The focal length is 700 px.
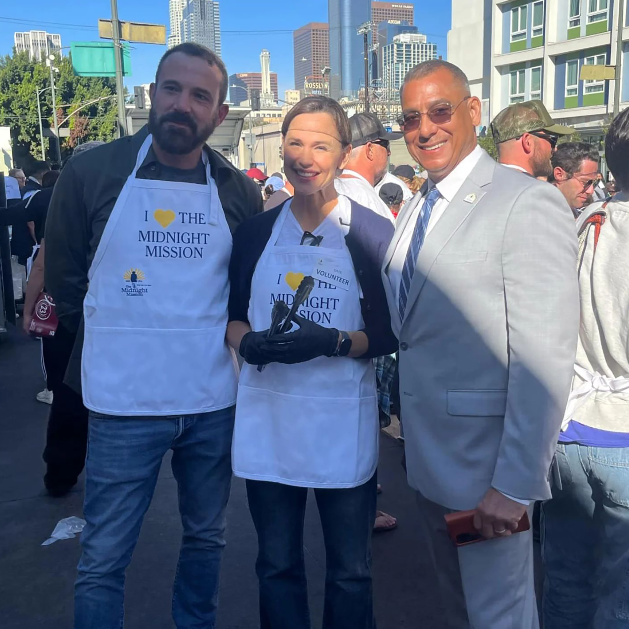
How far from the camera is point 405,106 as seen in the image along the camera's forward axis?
2071mm

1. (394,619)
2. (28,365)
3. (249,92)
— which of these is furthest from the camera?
(249,92)

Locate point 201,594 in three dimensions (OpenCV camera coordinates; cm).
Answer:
(-40, 100, 251)

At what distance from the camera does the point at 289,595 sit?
2.34m

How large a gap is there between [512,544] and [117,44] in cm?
1430

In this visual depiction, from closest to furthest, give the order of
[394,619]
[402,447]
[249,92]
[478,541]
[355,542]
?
[478,541] < [355,542] < [394,619] < [402,447] < [249,92]

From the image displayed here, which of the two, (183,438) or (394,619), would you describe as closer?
(183,438)

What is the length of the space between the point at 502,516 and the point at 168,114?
1660mm

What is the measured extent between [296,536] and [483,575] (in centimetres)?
64

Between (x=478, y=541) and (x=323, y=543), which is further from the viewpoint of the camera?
(x=323, y=543)

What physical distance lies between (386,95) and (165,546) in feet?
224

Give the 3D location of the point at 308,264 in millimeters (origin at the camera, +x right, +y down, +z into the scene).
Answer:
(-20, -162, 2270)

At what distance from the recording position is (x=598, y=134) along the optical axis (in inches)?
1265

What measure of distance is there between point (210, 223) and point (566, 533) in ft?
5.11

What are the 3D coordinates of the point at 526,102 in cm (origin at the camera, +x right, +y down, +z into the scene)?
(114, -114, 377)

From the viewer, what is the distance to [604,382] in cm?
198

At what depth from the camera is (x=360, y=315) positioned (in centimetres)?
232

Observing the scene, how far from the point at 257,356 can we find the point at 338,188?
3.95ft

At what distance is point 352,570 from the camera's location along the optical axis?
7.48 feet

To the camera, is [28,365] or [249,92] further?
[249,92]

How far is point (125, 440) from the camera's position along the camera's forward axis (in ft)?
7.65

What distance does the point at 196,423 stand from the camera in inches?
96.2

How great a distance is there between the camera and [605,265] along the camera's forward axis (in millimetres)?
1958
